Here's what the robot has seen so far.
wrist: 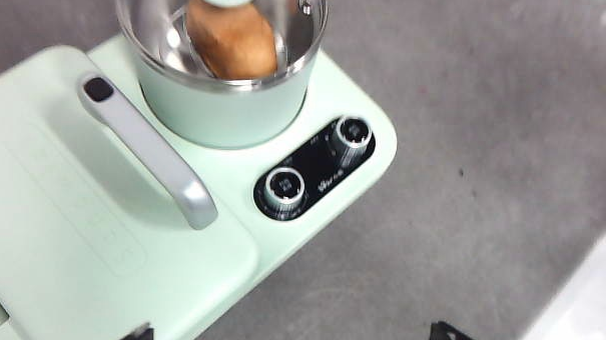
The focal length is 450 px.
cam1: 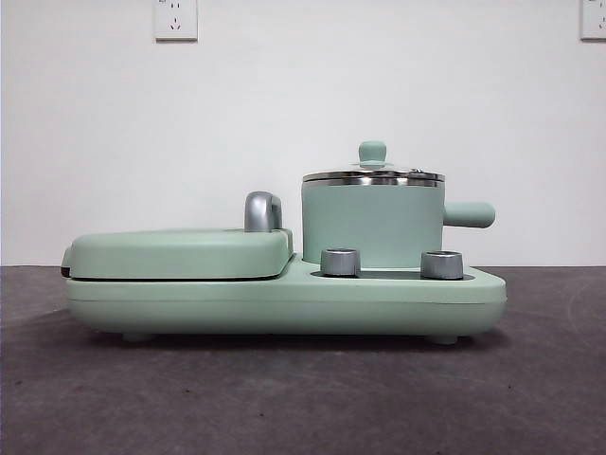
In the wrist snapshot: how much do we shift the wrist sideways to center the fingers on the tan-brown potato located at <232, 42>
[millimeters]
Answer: Left 46 millimeters
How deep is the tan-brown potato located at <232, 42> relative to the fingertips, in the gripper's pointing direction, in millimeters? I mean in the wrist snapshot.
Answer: Approx. 261 millimeters
